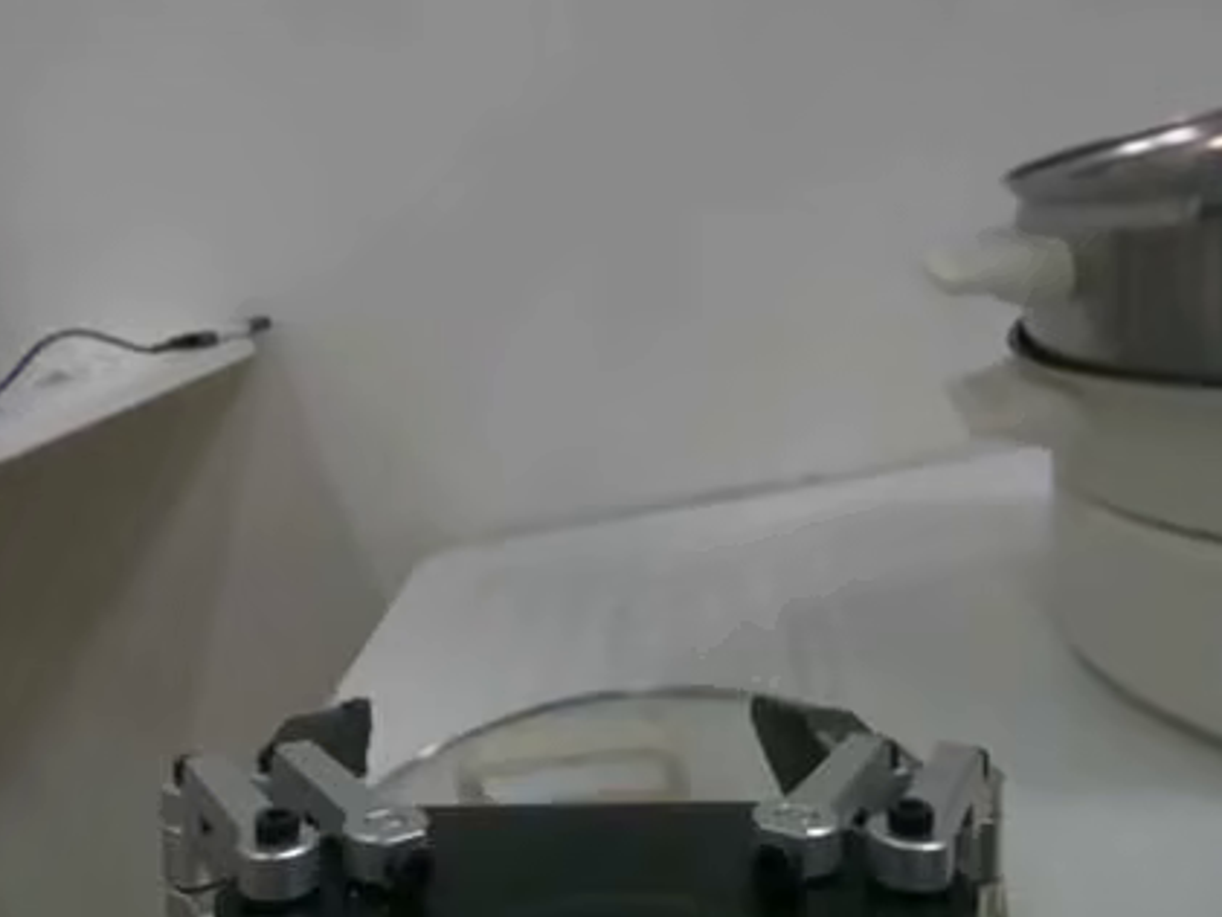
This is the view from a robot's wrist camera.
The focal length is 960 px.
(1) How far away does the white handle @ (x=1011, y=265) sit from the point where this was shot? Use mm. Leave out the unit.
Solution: 363
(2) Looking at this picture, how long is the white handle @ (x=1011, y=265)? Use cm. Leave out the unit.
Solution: 5.5
